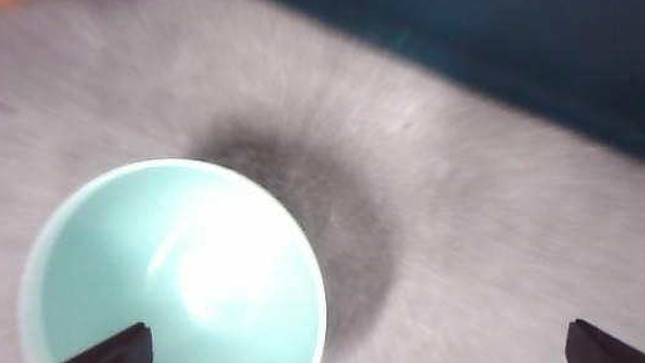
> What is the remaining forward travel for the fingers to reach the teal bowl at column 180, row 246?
Around 12.6 centimetres forward.
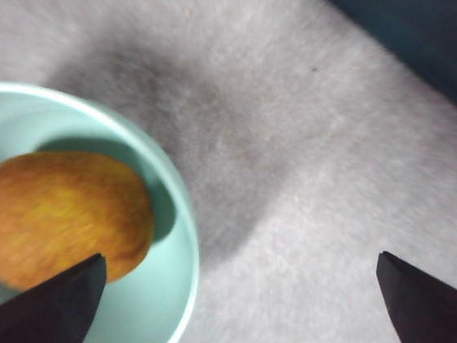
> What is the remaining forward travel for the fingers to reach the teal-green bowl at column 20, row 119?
Around 4.7 centimetres forward.
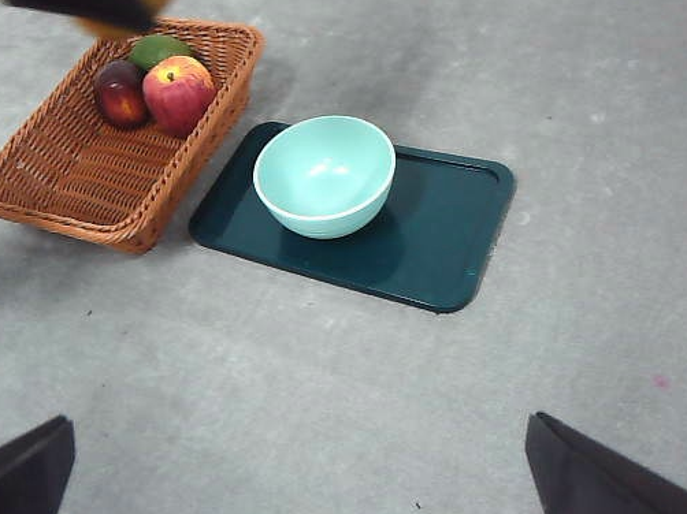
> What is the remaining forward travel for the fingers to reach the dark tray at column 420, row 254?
Around 38.6 centimetres forward.
